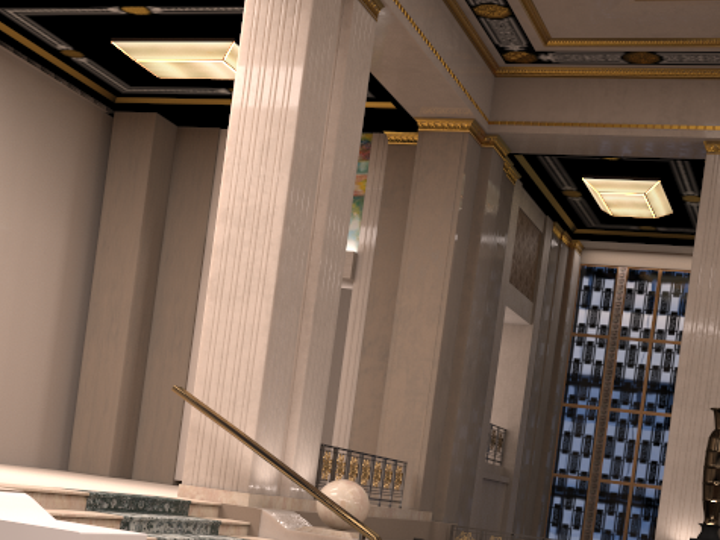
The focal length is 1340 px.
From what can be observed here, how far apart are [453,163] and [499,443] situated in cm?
617

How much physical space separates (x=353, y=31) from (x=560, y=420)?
13.0 m

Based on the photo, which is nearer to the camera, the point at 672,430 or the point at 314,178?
the point at 314,178

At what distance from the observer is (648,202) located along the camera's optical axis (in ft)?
70.7

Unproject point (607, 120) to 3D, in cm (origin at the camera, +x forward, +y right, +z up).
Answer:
(1843, 325, 192)

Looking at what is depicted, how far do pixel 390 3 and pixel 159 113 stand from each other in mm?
6221

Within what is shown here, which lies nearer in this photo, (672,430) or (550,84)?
(672,430)

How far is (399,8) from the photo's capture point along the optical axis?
15.0m

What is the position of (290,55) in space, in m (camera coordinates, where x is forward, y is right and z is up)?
(13.02, -0.67, 1.98)

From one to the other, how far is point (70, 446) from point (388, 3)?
878 centimetres

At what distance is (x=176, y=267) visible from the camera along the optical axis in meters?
20.3

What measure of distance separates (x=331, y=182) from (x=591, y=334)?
1275 cm

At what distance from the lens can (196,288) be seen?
2012cm

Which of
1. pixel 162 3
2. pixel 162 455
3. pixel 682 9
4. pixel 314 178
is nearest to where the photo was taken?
pixel 314 178

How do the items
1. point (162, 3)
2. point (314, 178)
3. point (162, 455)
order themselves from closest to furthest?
point (314, 178) → point (162, 3) → point (162, 455)

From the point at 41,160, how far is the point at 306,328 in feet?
22.7

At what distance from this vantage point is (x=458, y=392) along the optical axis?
1852 cm

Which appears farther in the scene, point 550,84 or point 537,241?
point 537,241

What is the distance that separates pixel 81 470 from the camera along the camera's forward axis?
763 inches

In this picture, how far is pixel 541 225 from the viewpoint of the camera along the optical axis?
2338 cm

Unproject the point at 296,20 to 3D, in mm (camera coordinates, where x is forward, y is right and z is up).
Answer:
(13074, -609, 2302)

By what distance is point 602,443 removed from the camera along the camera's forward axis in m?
25.0

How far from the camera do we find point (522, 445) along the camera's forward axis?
2327 cm
